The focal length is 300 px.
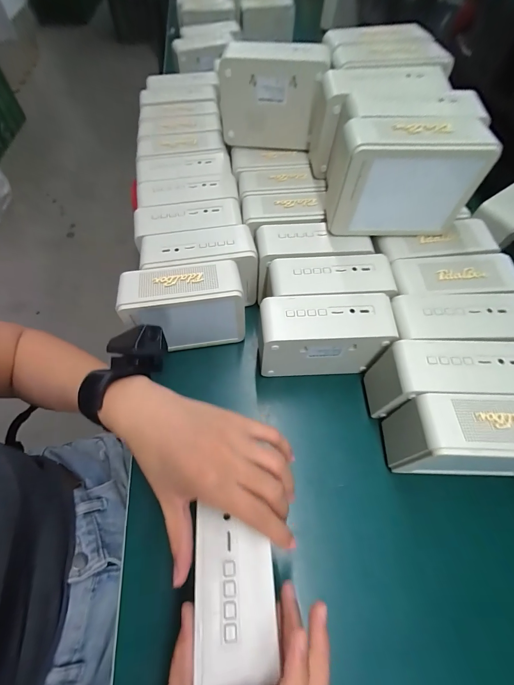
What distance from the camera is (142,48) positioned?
198.7 cm

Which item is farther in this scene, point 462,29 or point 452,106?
point 462,29

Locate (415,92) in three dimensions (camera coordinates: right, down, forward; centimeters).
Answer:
(16.6, -26.3, 32.6)

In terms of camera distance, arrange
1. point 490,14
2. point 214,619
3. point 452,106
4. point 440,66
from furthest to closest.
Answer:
1. point 490,14
2. point 440,66
3. point 452,106
4. point 214,619

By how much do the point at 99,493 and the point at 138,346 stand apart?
0.777ft

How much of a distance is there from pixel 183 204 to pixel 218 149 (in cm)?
13.1

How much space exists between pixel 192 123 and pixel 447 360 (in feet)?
1.680

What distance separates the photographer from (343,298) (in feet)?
1.081

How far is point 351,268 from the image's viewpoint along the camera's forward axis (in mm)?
350

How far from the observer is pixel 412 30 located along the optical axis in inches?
15.39

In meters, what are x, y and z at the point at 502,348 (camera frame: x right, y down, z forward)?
(0.236, 0.006, 0.302)

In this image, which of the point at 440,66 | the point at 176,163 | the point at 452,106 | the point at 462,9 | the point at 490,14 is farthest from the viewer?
the point at 462,9

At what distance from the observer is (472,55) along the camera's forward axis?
32.17 inches

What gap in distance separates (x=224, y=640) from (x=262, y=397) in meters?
0.230

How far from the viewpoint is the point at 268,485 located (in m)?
0.224

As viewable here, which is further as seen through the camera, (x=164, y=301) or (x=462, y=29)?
(x=462, y=29)

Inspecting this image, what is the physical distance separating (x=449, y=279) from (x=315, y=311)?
0.157 meters

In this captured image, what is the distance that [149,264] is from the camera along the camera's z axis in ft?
1.144

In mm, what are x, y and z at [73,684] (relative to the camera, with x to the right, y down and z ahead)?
(-179, 332, 289)

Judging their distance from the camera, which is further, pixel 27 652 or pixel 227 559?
pixel 27 652

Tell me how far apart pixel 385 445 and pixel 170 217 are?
0.377 metres

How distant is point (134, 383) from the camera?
257mm

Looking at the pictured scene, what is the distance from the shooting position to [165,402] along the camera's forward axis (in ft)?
0.811
